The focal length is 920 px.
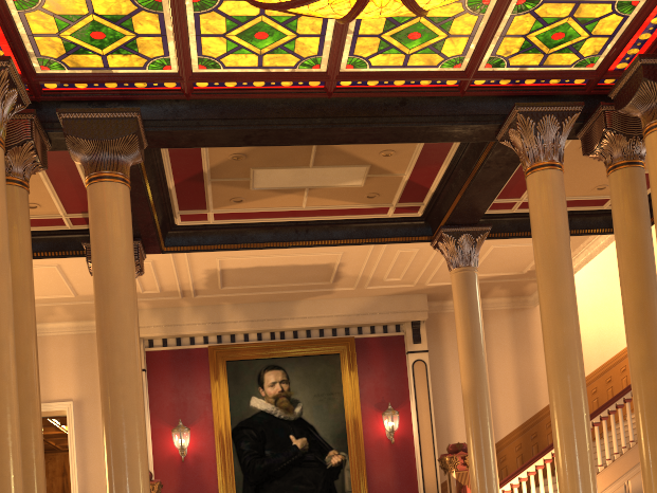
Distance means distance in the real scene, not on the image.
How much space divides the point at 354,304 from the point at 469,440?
538 centimetres

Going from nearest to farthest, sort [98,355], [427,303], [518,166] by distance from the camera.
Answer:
1. [98,355]
2. [518,166]
3. [427,303]

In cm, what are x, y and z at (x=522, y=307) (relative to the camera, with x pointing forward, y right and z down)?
(1717, 360, 109)

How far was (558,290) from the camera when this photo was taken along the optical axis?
8416mm

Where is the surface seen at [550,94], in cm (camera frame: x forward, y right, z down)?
(920, 210, -142)

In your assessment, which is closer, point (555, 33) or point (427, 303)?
point (555, 33)

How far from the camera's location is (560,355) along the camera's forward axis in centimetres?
824

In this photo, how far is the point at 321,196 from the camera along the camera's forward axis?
37.4 ft

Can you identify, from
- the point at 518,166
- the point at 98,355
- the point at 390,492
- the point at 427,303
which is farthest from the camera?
the point at 427,303

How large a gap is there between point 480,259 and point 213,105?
22.7ft

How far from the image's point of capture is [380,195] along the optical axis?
11.5 m

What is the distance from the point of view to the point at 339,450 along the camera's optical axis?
15.8m

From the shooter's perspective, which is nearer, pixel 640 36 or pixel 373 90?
pixel 640 36

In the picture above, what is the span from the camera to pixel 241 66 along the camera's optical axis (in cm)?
845

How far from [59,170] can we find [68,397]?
6.75 metres

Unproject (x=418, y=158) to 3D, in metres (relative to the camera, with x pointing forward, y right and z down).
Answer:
(10.57, 0.97, -0.94)

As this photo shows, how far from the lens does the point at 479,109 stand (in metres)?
9.15

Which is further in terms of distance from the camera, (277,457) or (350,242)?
(277,457)

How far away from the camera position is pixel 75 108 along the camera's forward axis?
328 inches

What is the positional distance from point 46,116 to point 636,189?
17.5 feet

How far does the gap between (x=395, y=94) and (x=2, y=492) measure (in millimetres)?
4886

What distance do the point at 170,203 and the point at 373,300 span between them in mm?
5839

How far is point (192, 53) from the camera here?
27.0 feet
